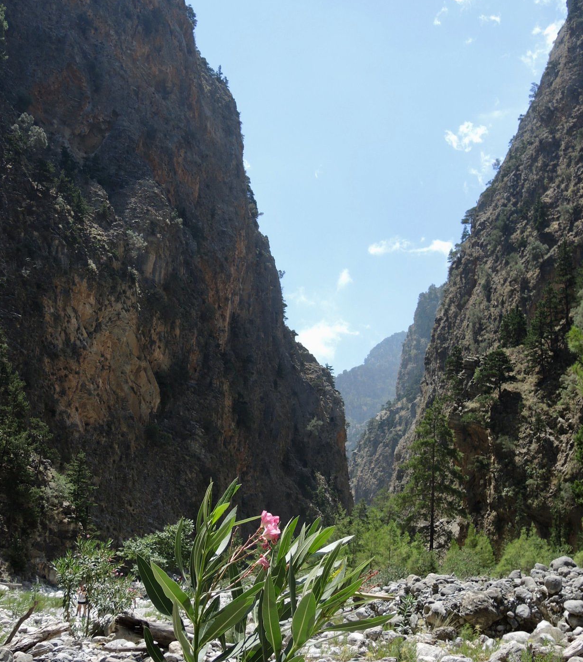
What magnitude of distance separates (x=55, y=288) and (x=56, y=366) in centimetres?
428

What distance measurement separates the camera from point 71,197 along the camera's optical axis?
106 ft

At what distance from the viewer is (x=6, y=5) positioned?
1458 inches

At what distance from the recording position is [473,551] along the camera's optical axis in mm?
17358

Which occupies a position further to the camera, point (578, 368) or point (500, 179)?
point (500, 179)

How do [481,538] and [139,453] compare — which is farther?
[139,453]

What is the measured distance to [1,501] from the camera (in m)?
19.9

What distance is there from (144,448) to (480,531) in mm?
21192

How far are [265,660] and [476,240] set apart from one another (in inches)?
2430

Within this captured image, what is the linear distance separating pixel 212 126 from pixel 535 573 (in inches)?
2163

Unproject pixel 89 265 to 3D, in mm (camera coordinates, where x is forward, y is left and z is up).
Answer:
(30941, 11892, 3863)

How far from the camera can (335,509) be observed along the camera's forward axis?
57.7 meters

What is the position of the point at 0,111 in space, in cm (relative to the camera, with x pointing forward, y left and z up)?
(3135, 1733, 1305)

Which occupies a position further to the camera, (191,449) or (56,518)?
(191,449)

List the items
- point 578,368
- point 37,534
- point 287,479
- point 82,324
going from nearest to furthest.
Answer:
point 578,368 < point 37,534 < point 82,324 < point 287,479

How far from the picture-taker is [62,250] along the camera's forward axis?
97.8 feet

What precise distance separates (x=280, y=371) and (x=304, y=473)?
11.8 meters

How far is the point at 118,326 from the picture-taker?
3255 cm

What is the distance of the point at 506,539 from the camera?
27098 millimetres

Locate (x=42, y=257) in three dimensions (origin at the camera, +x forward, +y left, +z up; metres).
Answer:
(28.74, 13.58, 4.02)

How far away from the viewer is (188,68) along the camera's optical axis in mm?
52865

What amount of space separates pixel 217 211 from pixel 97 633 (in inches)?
1946

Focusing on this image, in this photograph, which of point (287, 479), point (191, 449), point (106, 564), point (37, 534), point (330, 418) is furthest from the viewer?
point (330, 418)
